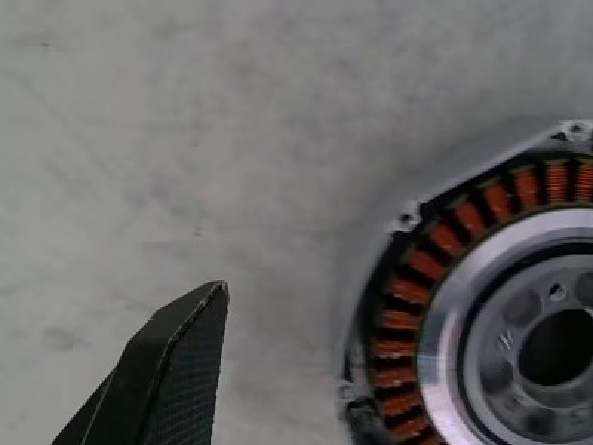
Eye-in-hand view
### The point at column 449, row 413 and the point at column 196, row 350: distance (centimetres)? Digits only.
4.9

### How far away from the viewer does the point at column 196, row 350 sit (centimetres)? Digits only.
8.7

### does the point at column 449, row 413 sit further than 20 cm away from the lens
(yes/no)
No.

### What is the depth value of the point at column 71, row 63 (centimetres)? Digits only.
10.7

